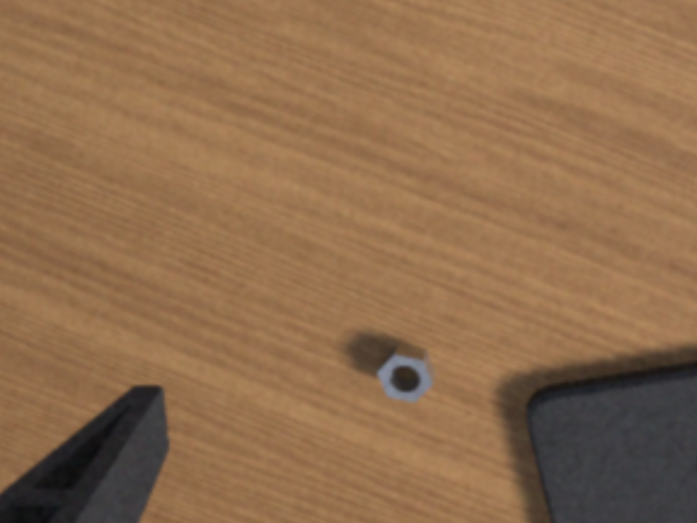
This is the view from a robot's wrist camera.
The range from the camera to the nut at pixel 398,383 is 12.0 in.
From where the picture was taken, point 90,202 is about 12.0 in away.
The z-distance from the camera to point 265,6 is 10.5 in.
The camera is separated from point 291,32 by 10.6 in.
